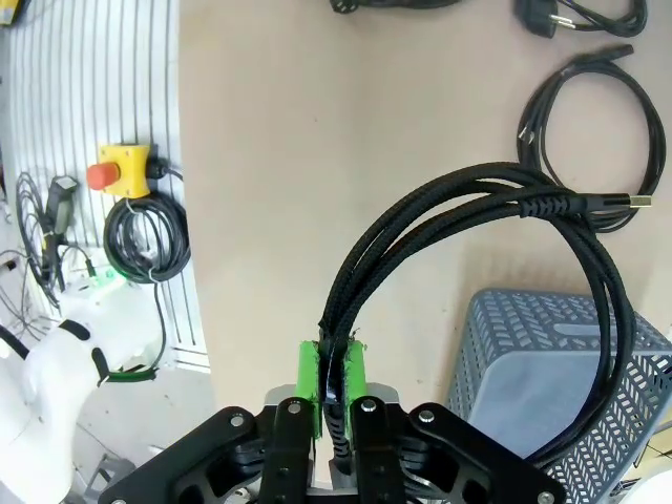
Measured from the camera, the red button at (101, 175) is 43.7 centimetres away.
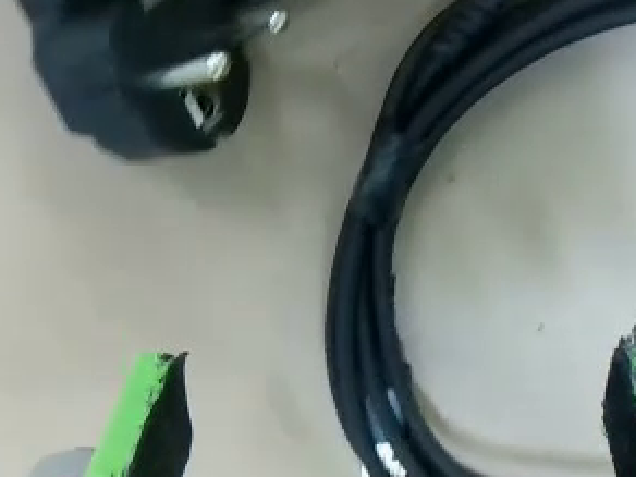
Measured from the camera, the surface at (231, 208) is 18.7 centimetres away.
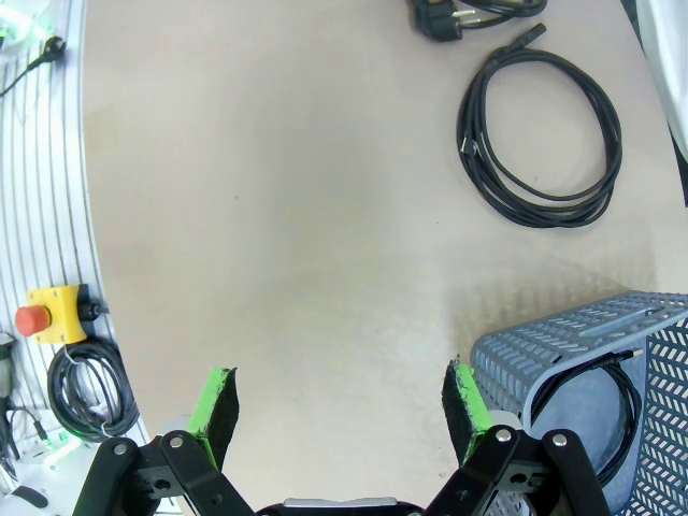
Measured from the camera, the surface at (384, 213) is 30.5 centimetres away.
